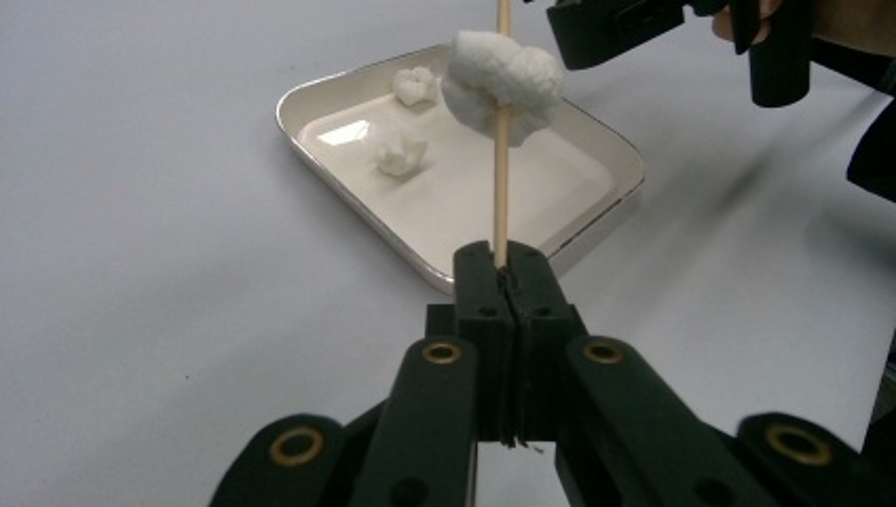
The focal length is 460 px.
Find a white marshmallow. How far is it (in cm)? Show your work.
Pixel: (501, 72)
Opposite edges: (448, 67), (554, 108)
Apparent size = sqrt((554 - 448)^2 + (108 - 67)^2) = 114 px
Physical size ≈ 2.8 cm
Distance = focal length * physical size / apparent size = 460 * 2.8 / 114 = 11.3 cm
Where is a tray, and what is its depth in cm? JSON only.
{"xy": [577, 165], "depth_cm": 25.7}
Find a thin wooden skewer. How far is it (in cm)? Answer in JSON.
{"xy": [501, 115], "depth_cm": 11.6}
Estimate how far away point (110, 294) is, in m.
0.162
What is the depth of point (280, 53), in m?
0.281
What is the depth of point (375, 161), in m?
0.229
